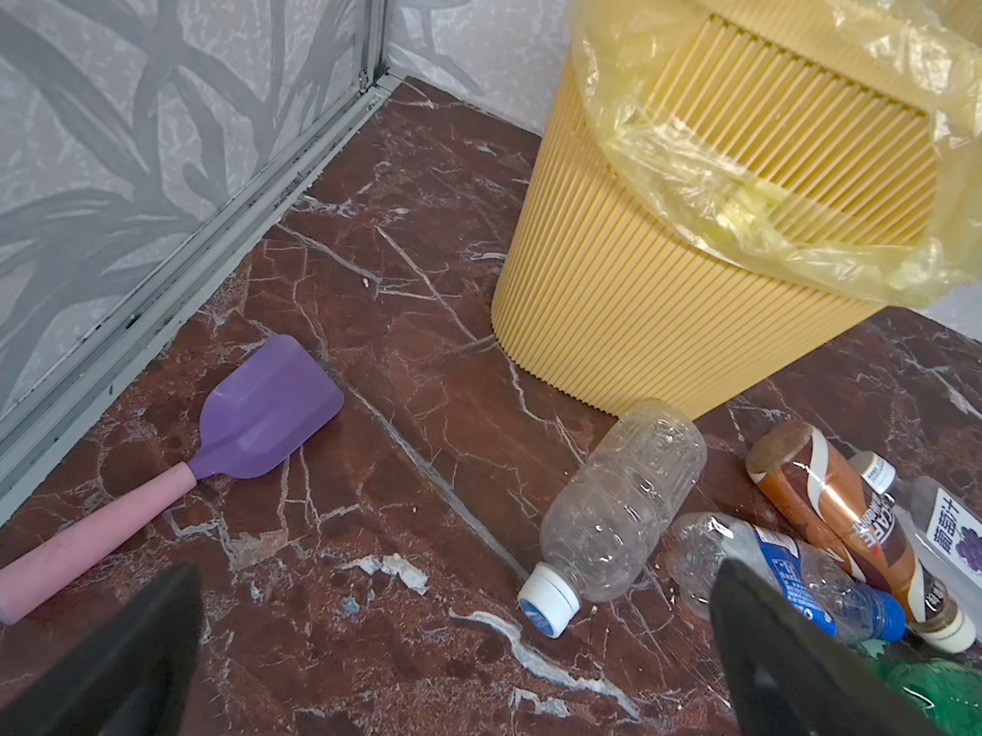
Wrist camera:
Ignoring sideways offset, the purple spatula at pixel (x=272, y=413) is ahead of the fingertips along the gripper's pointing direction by 21.4 centimetres.
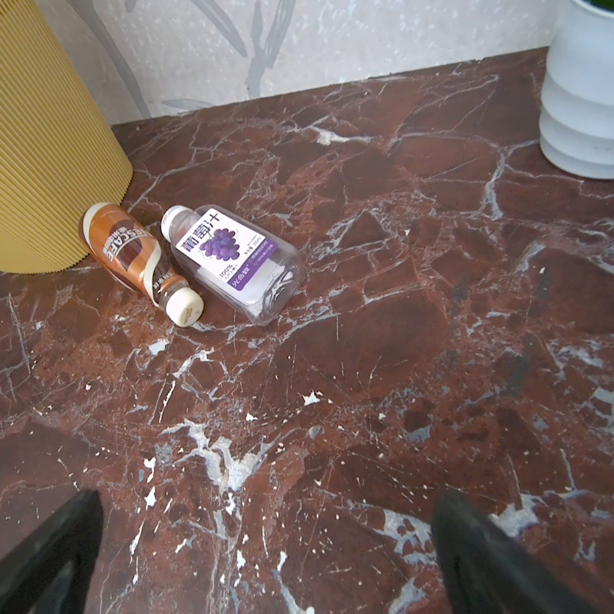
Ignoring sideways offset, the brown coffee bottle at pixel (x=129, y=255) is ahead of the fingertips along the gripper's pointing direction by 25.4 centimetres.
